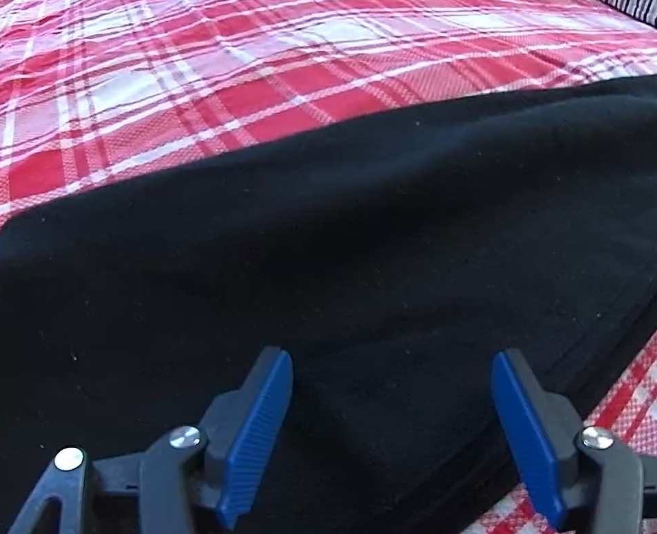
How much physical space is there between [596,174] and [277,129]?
158 mm

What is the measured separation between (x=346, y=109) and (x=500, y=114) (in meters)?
0.079

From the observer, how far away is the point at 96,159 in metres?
0.174

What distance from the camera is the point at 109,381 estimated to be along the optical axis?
111 millimetres

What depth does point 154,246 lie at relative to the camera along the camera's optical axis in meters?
0.133

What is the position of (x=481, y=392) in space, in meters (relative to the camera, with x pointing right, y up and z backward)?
(0.045, -0.038, -0.115)

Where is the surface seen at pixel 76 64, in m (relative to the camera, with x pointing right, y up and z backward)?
(-0.188, 0.140, -0.238)

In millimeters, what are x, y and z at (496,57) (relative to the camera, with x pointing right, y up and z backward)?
(119, 154, -260)

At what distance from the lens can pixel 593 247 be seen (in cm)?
14.7

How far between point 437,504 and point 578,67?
31.7 centimetres

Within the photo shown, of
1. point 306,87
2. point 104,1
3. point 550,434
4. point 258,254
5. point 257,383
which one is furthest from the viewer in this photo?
point 104,1

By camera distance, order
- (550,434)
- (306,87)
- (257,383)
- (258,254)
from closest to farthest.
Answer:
(550,434) → (257,383) → (258,254) → (306,87)

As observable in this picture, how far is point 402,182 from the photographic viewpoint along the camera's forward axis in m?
0.151

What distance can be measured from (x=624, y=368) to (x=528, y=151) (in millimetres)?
103

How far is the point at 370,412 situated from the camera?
0.112 meters

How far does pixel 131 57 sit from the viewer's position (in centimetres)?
24.2

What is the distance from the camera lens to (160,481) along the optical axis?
65 millimetres

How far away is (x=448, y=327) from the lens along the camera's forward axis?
12.9 cm

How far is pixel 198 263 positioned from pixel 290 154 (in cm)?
6.1

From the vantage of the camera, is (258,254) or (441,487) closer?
(441,487)

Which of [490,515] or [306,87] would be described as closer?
[490,515]

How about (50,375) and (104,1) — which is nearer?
(50,375)

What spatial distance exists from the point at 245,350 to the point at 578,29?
0.481 metres
